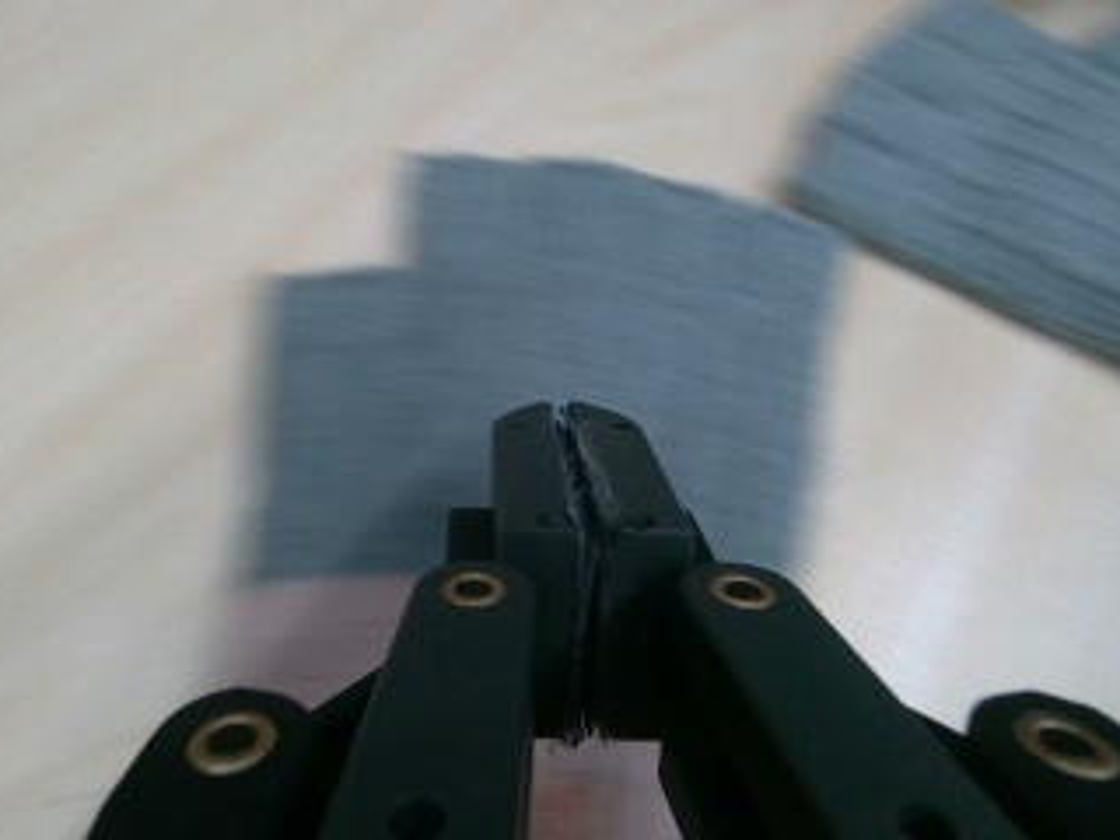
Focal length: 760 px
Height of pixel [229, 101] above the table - 0.0 inches
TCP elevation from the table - 1.8 inches
